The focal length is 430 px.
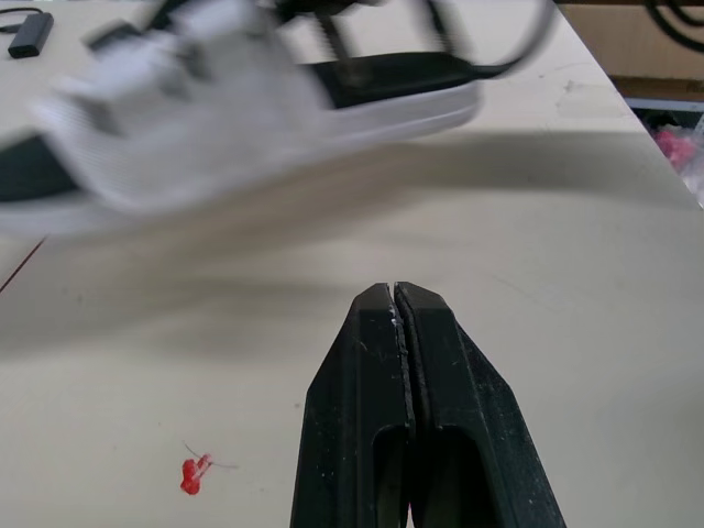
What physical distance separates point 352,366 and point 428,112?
0.560 feet

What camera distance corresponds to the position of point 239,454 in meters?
0.166

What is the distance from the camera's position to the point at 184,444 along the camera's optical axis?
0.170 m

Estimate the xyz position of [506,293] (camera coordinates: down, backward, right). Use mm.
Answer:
(14, -214, 76)

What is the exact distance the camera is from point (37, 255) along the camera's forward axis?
0.252 meters

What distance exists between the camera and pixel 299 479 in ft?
0.187

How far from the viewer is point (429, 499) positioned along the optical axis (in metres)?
0.064

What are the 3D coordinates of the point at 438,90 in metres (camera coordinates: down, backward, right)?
(-0.082, -0.204, 0.040)

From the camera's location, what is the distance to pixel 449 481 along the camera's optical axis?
0.198ft

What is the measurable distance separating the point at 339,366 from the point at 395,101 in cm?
15.7

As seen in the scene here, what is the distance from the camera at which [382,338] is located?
0.234ft

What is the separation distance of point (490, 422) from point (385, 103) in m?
0.165

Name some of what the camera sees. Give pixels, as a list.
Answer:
- blurred sandal (221, 121)

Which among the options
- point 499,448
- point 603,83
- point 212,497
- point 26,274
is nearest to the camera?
point 499,448

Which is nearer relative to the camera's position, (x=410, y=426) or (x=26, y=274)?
(x=410, y=426)

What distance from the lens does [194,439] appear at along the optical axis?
17.1 centimetres

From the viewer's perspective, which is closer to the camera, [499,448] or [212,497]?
[499,448]

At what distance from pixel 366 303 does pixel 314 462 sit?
0.032 metres
